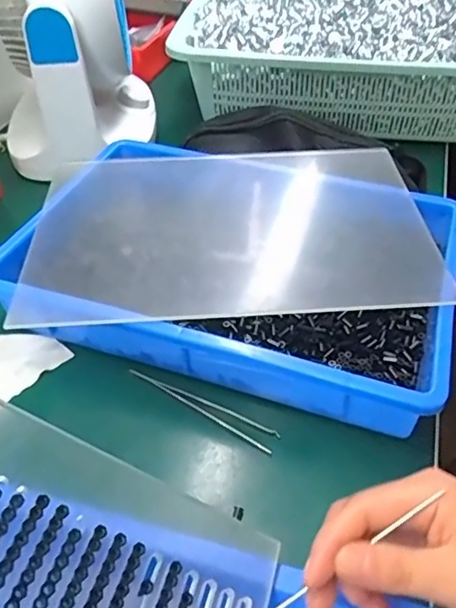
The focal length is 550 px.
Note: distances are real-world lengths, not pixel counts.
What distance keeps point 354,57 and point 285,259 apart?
0.987ft

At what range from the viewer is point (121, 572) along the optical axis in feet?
0.890

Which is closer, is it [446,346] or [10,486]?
[10,486]

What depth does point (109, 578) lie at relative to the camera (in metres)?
0.267

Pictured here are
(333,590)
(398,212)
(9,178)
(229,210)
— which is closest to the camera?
(333,590)

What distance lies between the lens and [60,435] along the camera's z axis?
294 millimetres

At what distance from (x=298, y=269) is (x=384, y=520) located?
270 millimetres

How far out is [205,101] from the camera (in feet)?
2.327

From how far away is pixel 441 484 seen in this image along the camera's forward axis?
260 millimetres

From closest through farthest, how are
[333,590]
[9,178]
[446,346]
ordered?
[333,590] → [446,346] → [9,178]

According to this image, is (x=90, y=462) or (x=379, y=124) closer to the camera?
(x=90, y=462)

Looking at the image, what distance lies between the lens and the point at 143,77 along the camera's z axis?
2.685 ft

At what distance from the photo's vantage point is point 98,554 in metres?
0.271

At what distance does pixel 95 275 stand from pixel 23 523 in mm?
233

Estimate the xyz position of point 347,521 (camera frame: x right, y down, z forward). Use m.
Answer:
(0.055, 0.100, 0.256)

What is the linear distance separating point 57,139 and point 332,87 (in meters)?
0.330

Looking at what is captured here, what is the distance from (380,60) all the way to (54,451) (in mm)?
559

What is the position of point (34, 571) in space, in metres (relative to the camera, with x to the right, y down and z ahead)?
(-0.087, 0.120, 0.257)

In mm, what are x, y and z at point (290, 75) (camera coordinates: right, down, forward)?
(75, -275, 650)

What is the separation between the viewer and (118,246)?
19.11 inches

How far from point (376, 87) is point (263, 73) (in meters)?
0.137

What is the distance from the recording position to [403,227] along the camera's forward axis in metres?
0.478

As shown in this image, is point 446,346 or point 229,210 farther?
point 229,210
